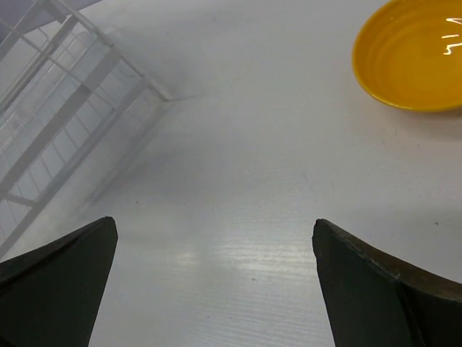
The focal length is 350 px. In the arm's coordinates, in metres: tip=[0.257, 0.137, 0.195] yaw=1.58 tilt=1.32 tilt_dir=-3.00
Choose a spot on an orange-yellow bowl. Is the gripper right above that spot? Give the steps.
Orange-yellow bowl: at (429, 45)
Spot straight below the gripper: (323, 282)
Offset right in the image ≈ 0.126 m
Offset up in the image ≈ 0.199 m
Image right, in the arm's axes = (cos(yaw), sin(yaw)) = (cos(1.58), sin(1.58)) = (-0.009, 1.000)
Image up, in the arm's axes = (-sin(yaw), cos(yaw)) = (-1.000, -0.009)
Move = offset right × image right + offset up × image up = 0.126 × (-0.009, 1.000) + 0.199 × (-1.000, -0.009) = (-0.200, 0.124) m
Target = tip + move = (0.257, 0.137) + (-0.200, 0.124) = (0.057, 0.261) m
Distance to move = √((-0.200)² + 0.124²) = 0.235 m
Lined up (within 0.02 m)? 0.235 ≥ 0.02, so no
